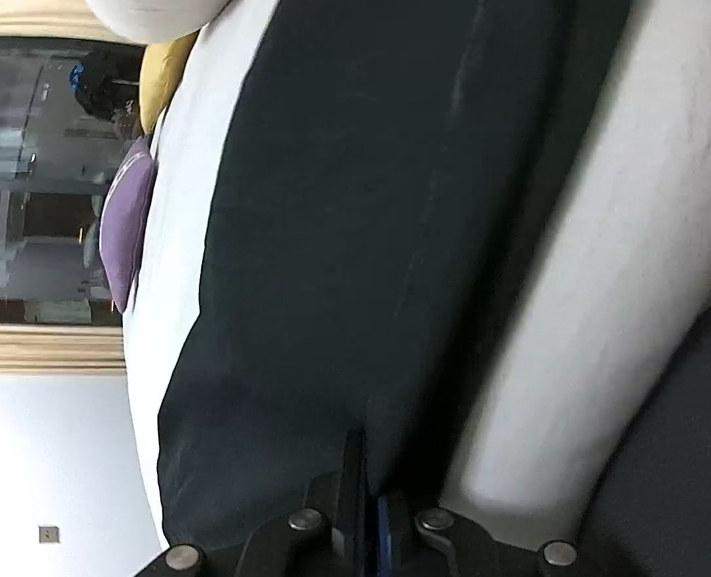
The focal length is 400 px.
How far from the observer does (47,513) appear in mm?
1181

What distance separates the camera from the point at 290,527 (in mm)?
73

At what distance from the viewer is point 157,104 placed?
3.243 feet

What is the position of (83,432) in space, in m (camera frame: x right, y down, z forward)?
(-1.517, 0.748, 1.733)

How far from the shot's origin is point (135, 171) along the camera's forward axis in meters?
0.928

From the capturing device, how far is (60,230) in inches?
112.42

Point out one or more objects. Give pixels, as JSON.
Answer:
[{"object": "pants", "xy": [400, 210]}, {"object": "bed", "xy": [662, 177]}]

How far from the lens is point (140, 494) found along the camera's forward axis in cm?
151.0

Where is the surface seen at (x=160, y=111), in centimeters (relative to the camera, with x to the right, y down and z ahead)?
(-58.2, -54.4, 101.9)

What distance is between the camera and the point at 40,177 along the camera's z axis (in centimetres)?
256.9

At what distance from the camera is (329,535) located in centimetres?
7.5
